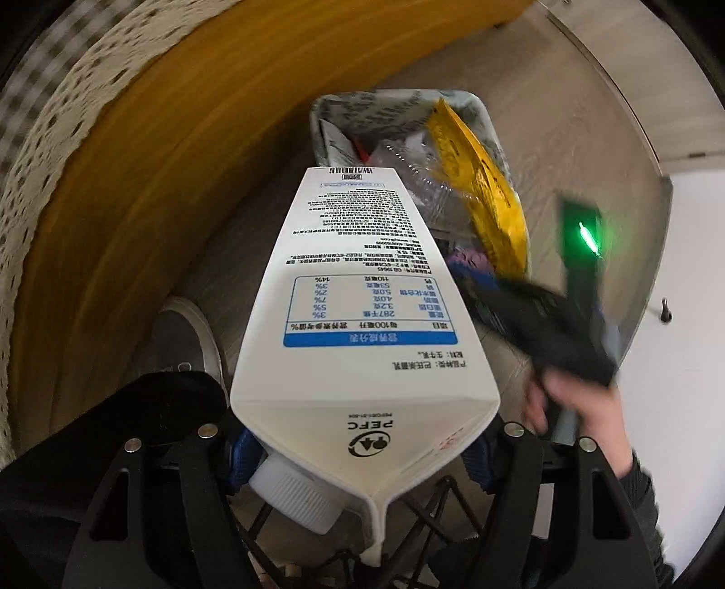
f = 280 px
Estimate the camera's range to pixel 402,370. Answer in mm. Estimated at 74 millimetres.
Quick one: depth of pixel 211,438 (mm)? About 68 millimetres from the camera.
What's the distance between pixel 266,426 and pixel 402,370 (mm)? I get 39 millimetres.
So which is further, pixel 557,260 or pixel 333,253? Pixel 557,260.
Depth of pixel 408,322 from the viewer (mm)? It's about 86 millimetres away.
